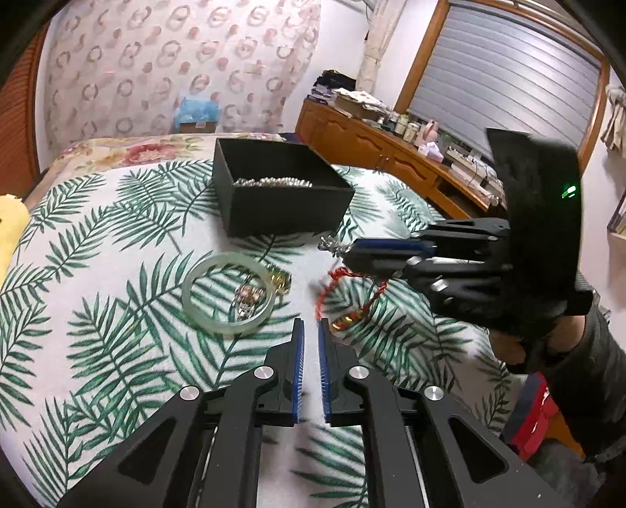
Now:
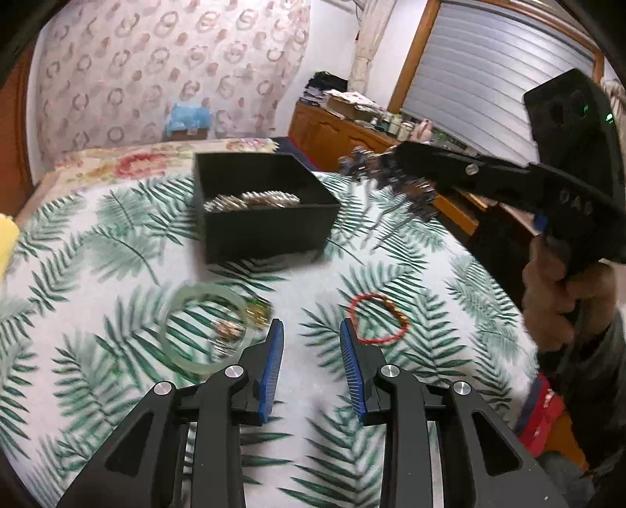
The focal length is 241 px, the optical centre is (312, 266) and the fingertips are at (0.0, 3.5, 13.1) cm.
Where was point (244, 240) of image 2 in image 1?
[264, 218]
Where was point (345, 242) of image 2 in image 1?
[356, 226]
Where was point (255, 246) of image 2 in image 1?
[274, 224]
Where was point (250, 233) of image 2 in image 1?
[272, 210]
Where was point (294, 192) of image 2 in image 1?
[308, 179]
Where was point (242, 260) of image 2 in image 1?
[262, 236]
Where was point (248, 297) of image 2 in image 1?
[268, 267]
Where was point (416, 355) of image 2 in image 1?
[421, 329]
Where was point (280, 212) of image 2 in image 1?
[301, 193]
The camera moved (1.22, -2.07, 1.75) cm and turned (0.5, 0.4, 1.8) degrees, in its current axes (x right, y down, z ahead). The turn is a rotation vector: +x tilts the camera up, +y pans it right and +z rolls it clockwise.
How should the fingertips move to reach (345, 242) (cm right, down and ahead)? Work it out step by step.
Same point in image 1: (356, 226)
Lens distortion: small
Corrected for the turn = (356, 226) rotated by (-0.5, -0.4, -1.8) degrees = (353, 227)
Parallax in y = 227 - 242 = -15 px
Pixels from centre = 227 - 266 = -39 px
Depth = (focal length * move down - pixels from centre * move ahead) / parallax = (241 * (-2.07) - (-39) * 1.75) / (-15) = (-498.87 - (-68.25)) / (-15) = -430.62 / (-15) = 28.7 cm
Right of the camera = (x - centre x) * depth / focal length = (345 - 312) * 28.7 / 241 = 3.9 cm
Down from the camera = (y - centre y) * depth / focal length = (242 - 266) * 28.7 / 241 = -2.9 cm
Offset = (right, down, depth) - fingertips = (3.9, -2.9, 28.7) - (0.0, 3.5, 13.1) = (3.9, -6.4, 15.6) cm
If I closed now, would that point be between the fingertips? no
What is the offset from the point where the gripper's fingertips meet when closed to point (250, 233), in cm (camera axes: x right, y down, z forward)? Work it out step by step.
Same point in image 1: (272, 210)
Lens distortion: small
Corrected for the turn = (272, 210) rotated by (-0.5, -0.4, -1.8) degrees = (269, 213)
Parallax in y = 213 - 233 = -20 px
Pixels from centre = 213 - 266 = -53 px
Depth = (focal length * move down - pixels from centre * move ahead) / parallax = (241 * (-2.07) - (-53) * 1.75) / (-20) = (-498.87 - (-92.75)) / (-20) = -406.12 / (-20) = 20.3 cm
Right of the camera: about -5.4 cm
Down from the camera: about -2.9 cm
Offset = (right, down, depth) - fingertips = (-5.4, -2.9, 20.3) - (0.0, 3.5, 13.1) = (-5.4, -6.4, 7.2) cm
If I closed now, would that point be between the fingertips? no
